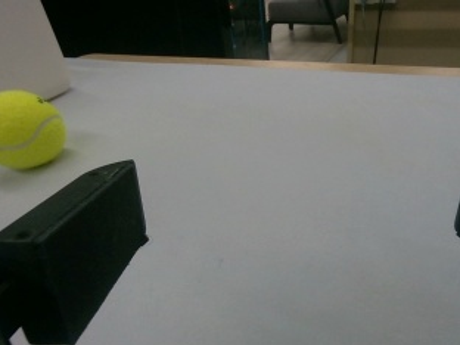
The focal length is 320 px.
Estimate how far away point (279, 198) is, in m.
0.22
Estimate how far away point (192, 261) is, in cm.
18.4
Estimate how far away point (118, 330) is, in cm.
15.3
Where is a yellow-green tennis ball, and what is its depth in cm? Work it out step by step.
Pixel: (15, 123)
Edges: (16, 90), (16, 168)
Size in the image = 168 − 90 = 78 px
Real size ≈ 6.5 cm
Depth = focal length × real size / size in the image = 320 × 6.5 / 78 = 26.7 cm
